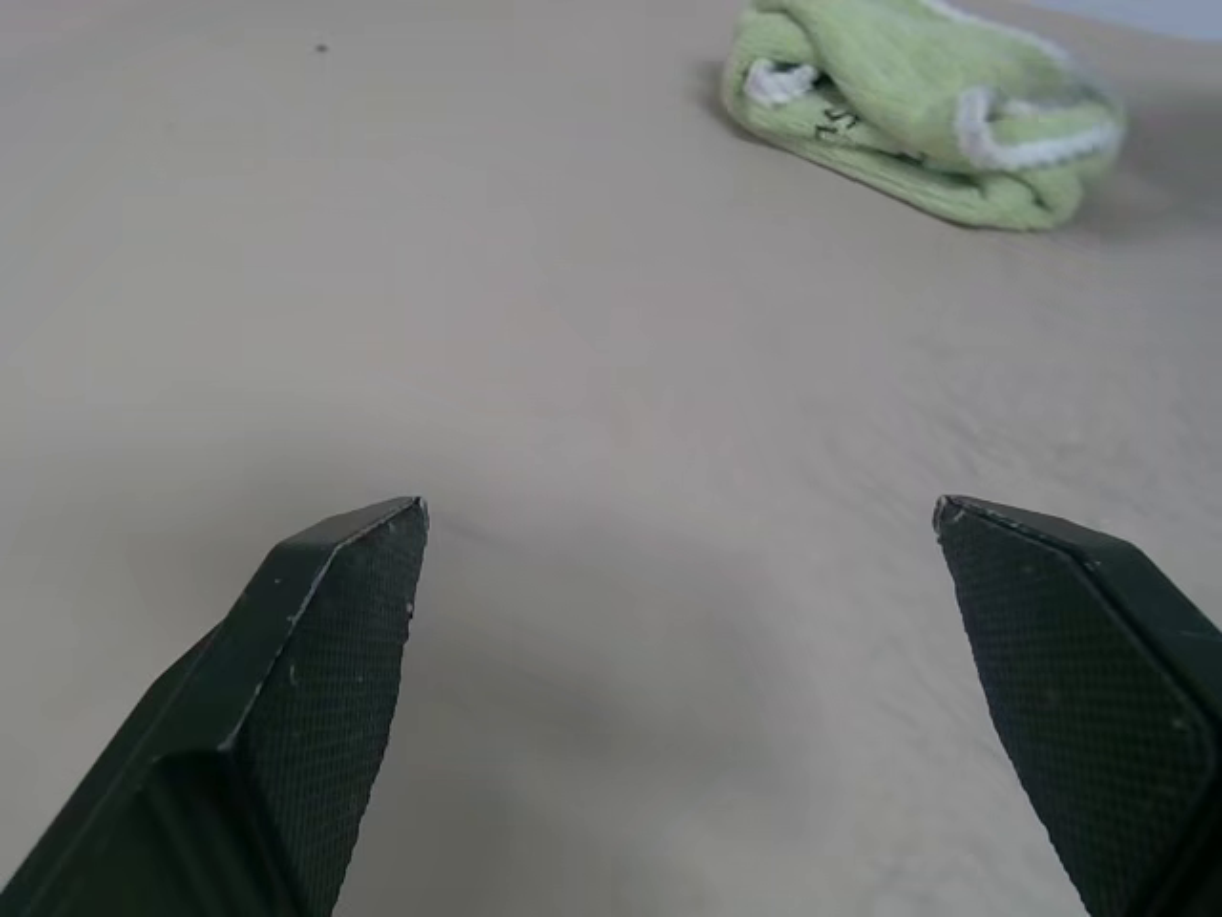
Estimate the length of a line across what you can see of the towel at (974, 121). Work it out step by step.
Real size ≈ 15.0 cm
Edge pixels: (737, 32), (1104, 170)
Size in the image = √((1104 − 737)² + (170 − 32)²) = 392 px
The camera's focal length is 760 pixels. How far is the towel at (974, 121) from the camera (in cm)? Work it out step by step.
Depth = focal length × real size ÷ size in the image = 760 × 15.0 ÷ 392 = 29.1 cm
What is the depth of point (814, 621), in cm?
16.6
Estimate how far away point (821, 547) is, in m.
0.180
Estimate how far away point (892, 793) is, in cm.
14.1
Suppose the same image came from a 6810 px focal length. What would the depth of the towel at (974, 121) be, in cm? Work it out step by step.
Depth = focal length × real size ÷ size in the image = 6810 × 15.0 ÷ 392 = 260.6 cm
